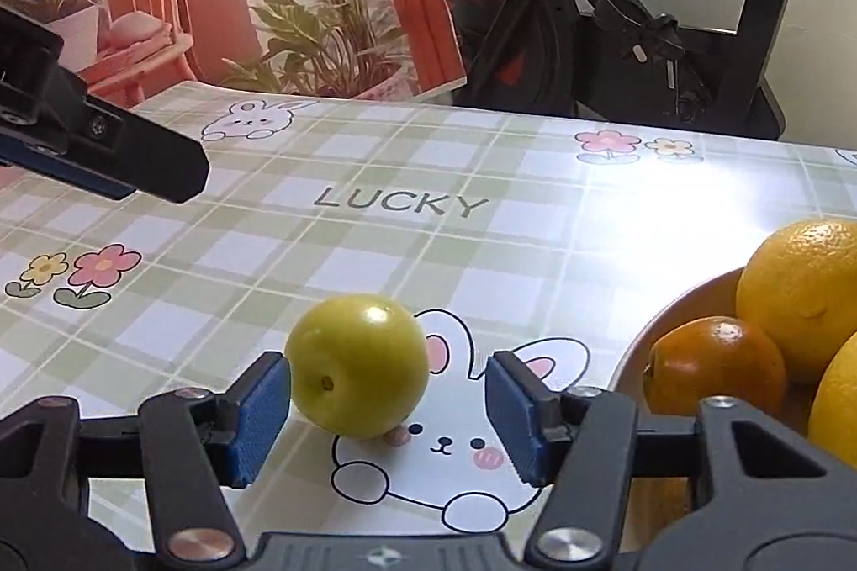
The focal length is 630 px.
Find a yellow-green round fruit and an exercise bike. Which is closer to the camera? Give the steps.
Yellow-green round fruit: pixel (359, 367), depth ≈ 17.6 cm
Exercise bike: pixel (622, 7), depth ≈ 77.1 cm
Depths: 17.6 < 77.1
Closer to the camera: yellow-green round fruit
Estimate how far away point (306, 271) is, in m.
0.282
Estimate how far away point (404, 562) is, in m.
0.055
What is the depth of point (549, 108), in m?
1.159
